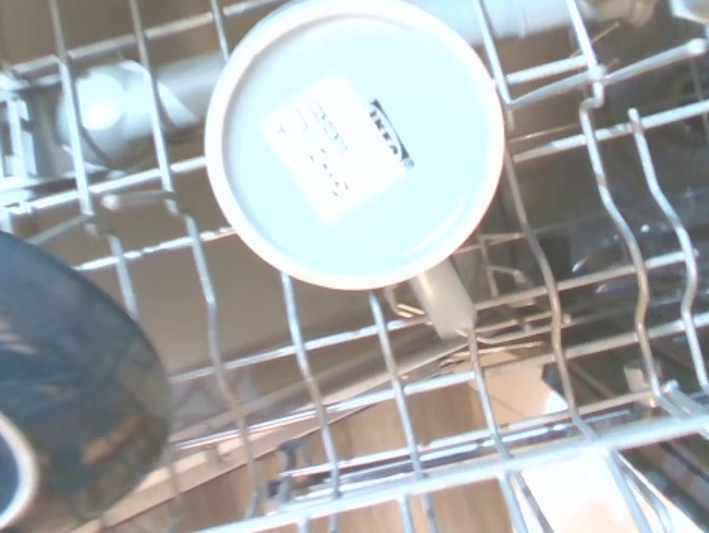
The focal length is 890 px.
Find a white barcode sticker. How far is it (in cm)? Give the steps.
Pixel: (340, 159)
Endpoints: (301, 96), (367, 199)
Size in the image = √((367 - 301)² + (199 - 96)²) = 122 px
Real size ≈ 3.2 cm
Depth = focal length · real size / size in the image = 890 · 3.2 / 122 = 23.3 cm
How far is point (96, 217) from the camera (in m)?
0.342
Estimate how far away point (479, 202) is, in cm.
22.7
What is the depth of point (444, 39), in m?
0.225
